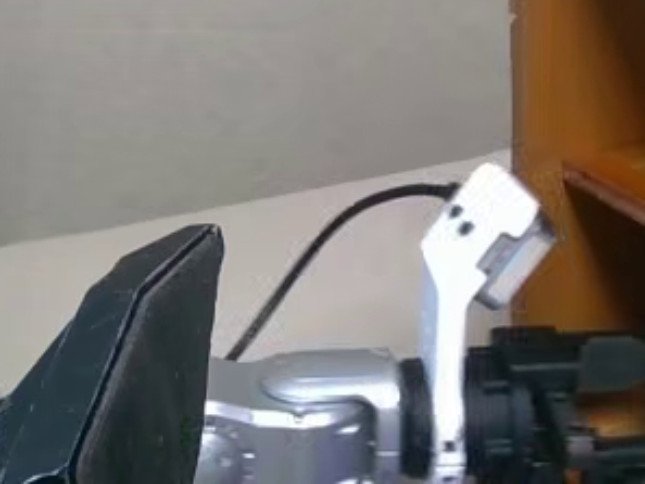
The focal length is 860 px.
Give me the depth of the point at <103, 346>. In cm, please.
About 8.1 centimeters

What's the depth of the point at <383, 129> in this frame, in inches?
About 33.5 inches

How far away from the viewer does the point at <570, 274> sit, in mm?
About 435 millimeters

